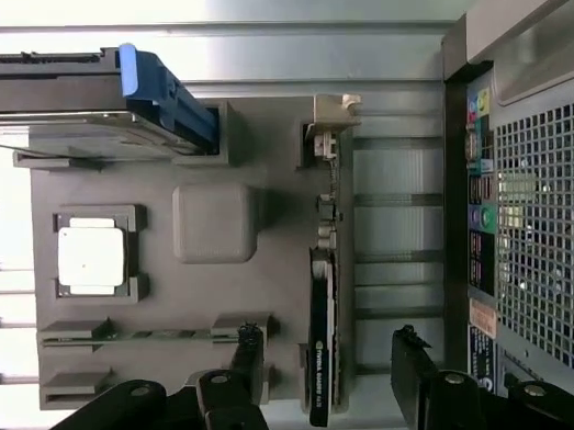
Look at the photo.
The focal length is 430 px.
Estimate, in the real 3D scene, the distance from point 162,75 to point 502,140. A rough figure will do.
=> They're about 18 centimeters apart.
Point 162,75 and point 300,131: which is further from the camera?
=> Probably point 300,131.
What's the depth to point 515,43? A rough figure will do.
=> The depth is 22 centimeters.
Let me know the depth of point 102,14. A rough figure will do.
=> Roughly 30 centimeters from the viewpoint.
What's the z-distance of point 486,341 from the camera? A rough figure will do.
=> About 28 centimeters from the camera.
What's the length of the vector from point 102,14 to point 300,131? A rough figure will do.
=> 17 centimeters or so.
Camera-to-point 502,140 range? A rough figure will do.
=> The depth is 23 centimeters.
